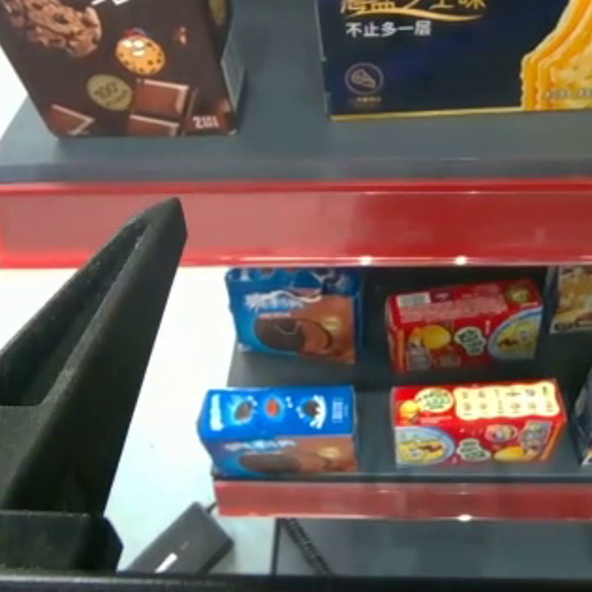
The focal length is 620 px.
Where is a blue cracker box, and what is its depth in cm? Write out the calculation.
Position in the image: (275, 431)
Edges: (200, 432), (354, 432)
Apparent size = 354 - 200 = 154 px
Physical size ≈ 12.8 cm
Depth = focal length · physical size / apparent size = 620 · 12.8 / 154 = 51.5 cm
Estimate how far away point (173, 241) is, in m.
0.12
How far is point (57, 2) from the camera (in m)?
0.23
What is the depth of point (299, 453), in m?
0.52
